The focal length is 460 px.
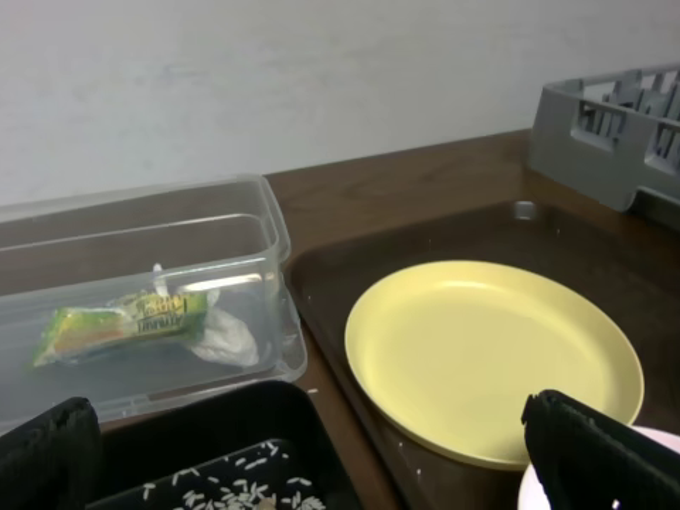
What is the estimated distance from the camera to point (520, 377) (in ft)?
1.021

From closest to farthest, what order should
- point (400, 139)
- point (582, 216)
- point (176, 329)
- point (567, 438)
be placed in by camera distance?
point (567, 438), point (176, 329), point (582, 216), point (400, 139)

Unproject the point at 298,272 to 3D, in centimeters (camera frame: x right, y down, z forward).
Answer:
(-3.8, 1.6, 40.8)

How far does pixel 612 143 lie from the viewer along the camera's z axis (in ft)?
1.644

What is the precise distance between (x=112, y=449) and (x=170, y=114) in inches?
16.36

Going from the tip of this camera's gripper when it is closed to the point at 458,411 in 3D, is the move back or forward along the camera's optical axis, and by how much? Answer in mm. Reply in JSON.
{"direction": "forward", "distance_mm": 193}

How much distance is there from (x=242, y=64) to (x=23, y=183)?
0.293m

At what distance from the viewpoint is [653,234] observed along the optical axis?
468 millimetres

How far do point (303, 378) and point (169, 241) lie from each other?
159 mm

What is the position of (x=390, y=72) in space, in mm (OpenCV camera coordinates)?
(66, -242, 617)

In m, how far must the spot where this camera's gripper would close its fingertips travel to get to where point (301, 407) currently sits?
0.167

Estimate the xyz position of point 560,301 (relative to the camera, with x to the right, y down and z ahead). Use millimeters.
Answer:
(164, 34, 354)

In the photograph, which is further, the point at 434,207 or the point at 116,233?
the point at 434,207

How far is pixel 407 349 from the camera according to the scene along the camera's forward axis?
0.333m

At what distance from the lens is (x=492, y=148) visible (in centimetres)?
67.8

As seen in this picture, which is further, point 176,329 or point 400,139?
point 400,139

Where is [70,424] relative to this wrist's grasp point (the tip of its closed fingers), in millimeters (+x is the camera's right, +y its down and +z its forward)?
(-44, -1, -10)

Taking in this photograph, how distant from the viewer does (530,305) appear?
0.365 meters

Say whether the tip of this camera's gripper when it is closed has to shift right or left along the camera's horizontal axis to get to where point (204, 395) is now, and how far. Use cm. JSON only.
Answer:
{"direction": "left", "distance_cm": 8.1}

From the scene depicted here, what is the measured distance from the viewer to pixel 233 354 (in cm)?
30.3

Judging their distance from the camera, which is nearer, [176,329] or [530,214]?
[176,329]

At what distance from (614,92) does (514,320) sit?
1.418 feet

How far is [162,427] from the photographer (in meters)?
0.240

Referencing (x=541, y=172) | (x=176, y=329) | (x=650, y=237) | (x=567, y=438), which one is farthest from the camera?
(x=541, y=172)

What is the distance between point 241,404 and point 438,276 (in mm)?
201

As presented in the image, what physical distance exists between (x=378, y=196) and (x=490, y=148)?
0.226 metres

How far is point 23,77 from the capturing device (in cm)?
46.3
